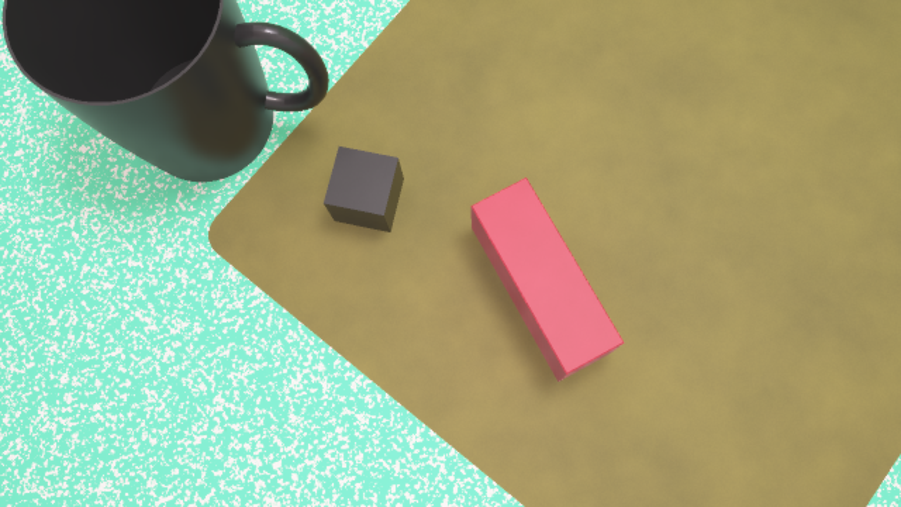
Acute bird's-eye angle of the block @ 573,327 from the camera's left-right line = 62 degrees
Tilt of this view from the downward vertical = 14 degrees
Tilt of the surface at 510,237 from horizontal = 0 degrees
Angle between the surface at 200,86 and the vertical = 2 degrees
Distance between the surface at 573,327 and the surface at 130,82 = 26.8 centimeters
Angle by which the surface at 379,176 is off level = 0 degrees
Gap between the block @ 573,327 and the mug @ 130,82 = 9.1 centimeters
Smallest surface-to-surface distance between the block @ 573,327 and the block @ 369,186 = 4.2 centimeters
